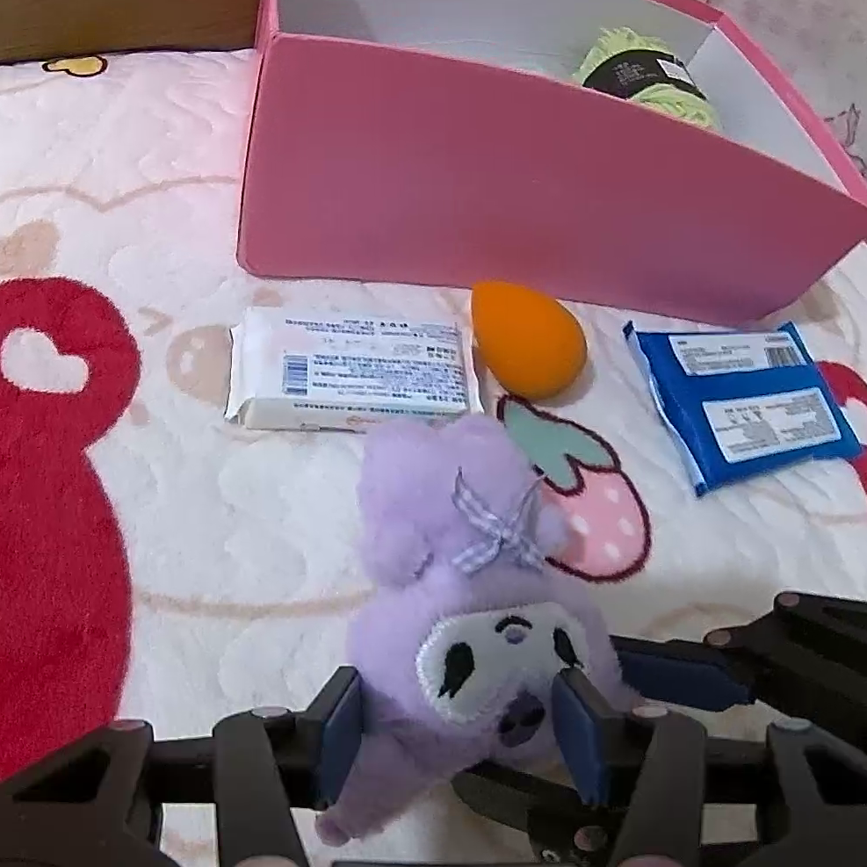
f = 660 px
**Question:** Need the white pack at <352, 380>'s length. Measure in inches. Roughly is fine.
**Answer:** 3

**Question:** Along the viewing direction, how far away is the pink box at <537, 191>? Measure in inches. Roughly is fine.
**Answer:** 9

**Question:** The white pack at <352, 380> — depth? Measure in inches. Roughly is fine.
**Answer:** 8

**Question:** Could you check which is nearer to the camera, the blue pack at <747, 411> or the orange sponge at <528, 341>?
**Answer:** orange sponge

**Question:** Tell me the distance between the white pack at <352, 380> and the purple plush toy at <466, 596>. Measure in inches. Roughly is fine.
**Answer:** 4

